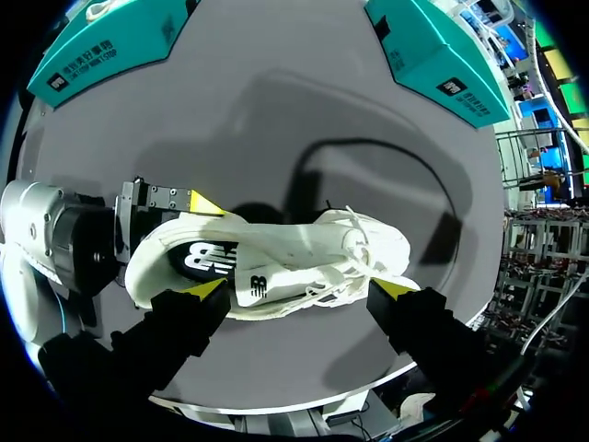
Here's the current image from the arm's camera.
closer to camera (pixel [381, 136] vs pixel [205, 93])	pixel [205, 93]
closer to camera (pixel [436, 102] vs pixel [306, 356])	pixel [306, 356]
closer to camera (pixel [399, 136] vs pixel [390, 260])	pixel [390, 260]
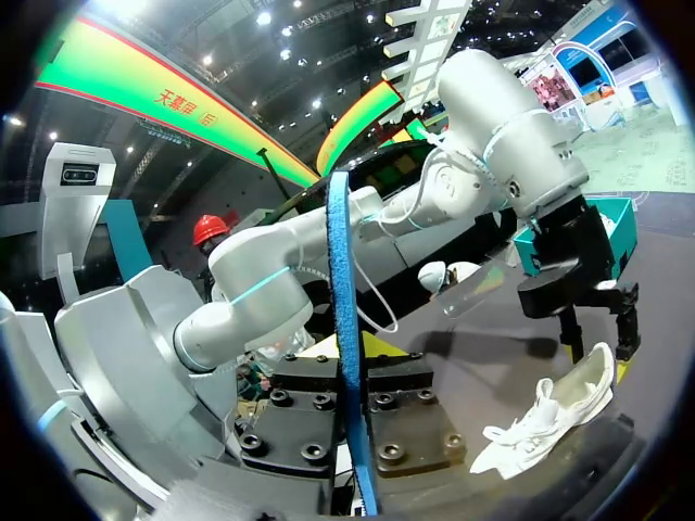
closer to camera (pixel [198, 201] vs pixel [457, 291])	pixel [457, 291]
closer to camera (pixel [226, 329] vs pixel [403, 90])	pixel [226, 329]
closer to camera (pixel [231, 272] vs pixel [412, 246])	pixel [231, 272]
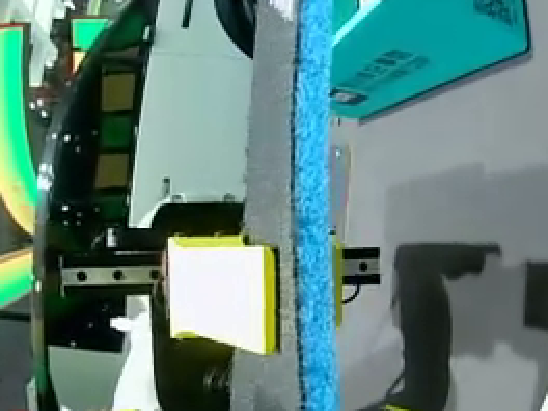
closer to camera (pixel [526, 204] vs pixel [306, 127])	pixel [306, 127]
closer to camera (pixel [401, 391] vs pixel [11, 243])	pixel [401, 391]
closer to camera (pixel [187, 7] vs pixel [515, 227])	pixel [515, 227]
